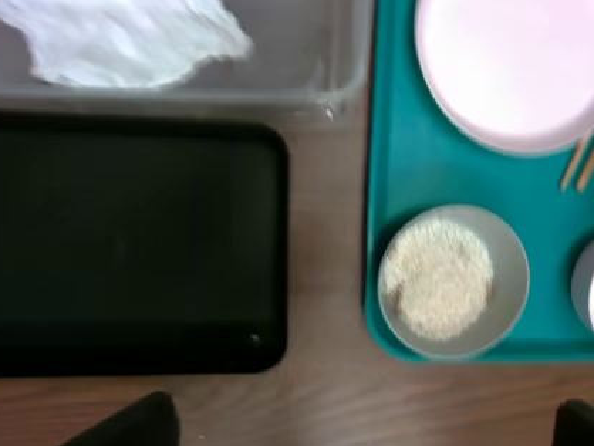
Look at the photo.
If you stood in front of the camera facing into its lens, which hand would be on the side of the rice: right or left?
left
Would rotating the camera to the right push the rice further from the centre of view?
no
